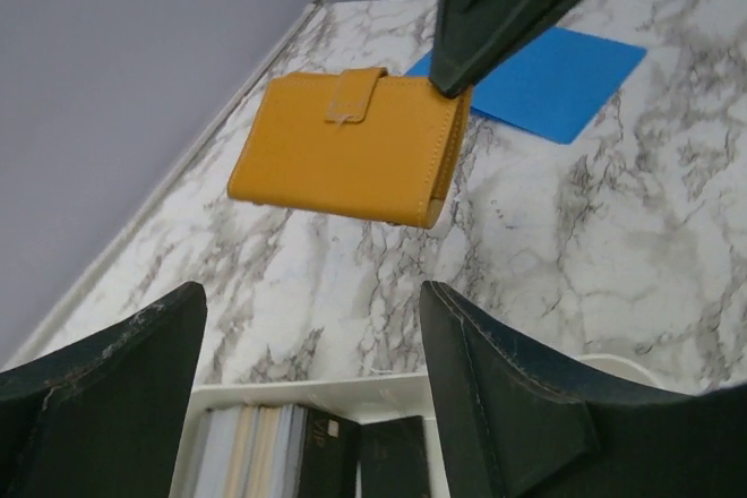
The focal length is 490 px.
Please find the distance between the card holder at 352,147 and the gripper's fingertips.
1: 9.6 centimeters
2: 5.3 centimeters
1
